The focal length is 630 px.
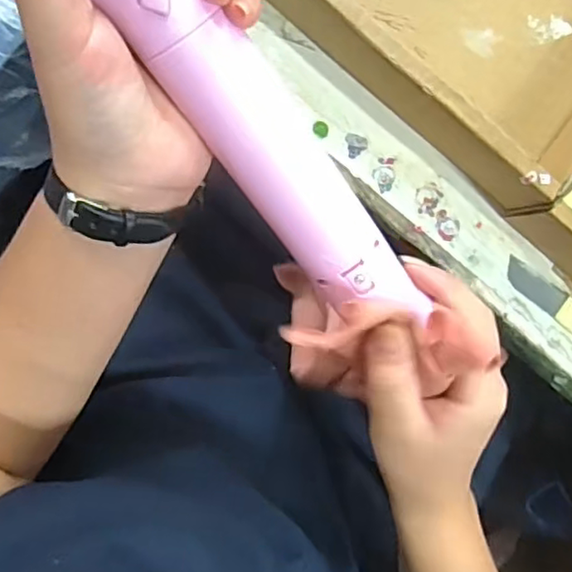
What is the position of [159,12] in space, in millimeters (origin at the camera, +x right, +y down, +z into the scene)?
(-41, -90, 200)

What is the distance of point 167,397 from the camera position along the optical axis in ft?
1.40

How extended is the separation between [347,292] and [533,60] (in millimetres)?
238

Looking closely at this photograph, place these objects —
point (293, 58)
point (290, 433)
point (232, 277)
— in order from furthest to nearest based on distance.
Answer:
point (232, 277), point (290, 433), point (293, 58)

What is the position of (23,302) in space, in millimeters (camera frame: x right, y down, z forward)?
(-108, 6, 265)

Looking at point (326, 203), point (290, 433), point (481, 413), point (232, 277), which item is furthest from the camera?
point (232, 277)

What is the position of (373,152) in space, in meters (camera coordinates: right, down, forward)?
(0.055, -0.085, 0.387)

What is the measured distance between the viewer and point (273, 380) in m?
0.45

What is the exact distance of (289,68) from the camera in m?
0.37

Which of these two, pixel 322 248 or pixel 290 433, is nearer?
pixel 322 248

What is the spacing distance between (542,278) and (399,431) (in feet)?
0.58

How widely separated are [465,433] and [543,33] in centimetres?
26.8

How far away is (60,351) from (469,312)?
18.4 centimetres

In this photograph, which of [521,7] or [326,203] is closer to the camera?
[326,203]

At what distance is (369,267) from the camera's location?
0.27m

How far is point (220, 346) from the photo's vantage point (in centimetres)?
46.9

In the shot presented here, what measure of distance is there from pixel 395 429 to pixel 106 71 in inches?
7.70

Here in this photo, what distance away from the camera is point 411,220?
392 mm

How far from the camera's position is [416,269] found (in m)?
0.30

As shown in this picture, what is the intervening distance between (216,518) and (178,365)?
6.74 inches

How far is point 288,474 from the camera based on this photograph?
0.40 m

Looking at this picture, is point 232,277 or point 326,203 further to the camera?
point 232,277

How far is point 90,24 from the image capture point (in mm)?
193
